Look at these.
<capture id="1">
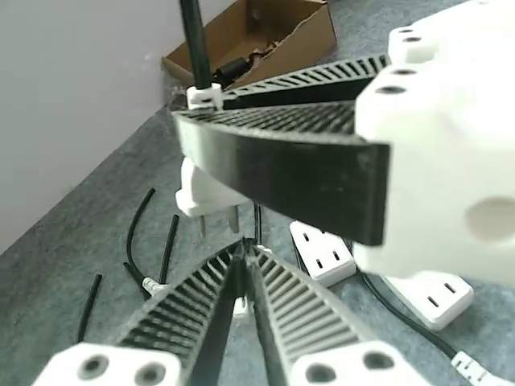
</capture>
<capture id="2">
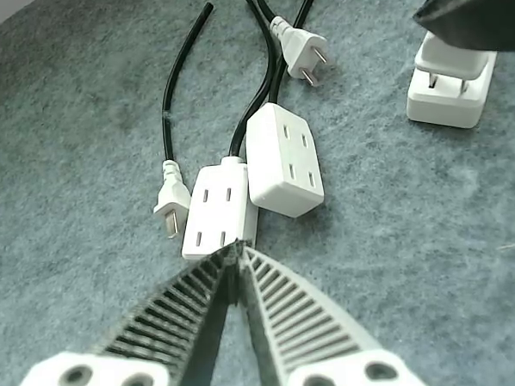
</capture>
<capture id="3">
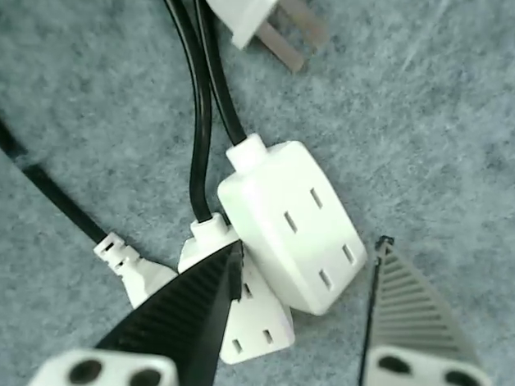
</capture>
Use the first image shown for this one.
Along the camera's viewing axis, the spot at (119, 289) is 31.7 centimetres out.
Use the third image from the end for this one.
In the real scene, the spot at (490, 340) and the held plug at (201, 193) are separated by 17.5 centimetres, point to point.
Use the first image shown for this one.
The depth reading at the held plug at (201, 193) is 11.3 centimetres.
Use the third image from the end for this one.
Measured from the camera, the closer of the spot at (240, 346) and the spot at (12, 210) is the spot at (240, 346).
